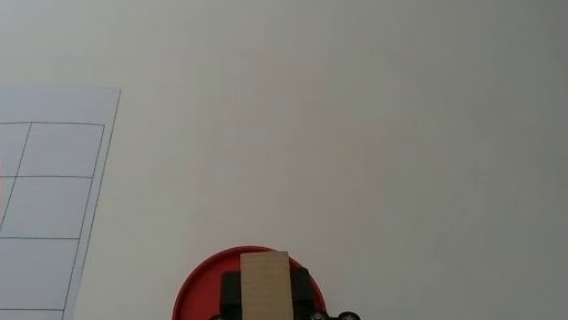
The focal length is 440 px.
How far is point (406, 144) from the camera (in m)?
0.243
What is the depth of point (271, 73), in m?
0.261
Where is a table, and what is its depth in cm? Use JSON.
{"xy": [399, 72], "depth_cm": 26.3}
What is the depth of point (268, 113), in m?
0.250
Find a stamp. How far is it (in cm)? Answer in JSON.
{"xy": [266, 312], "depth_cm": 15.7}
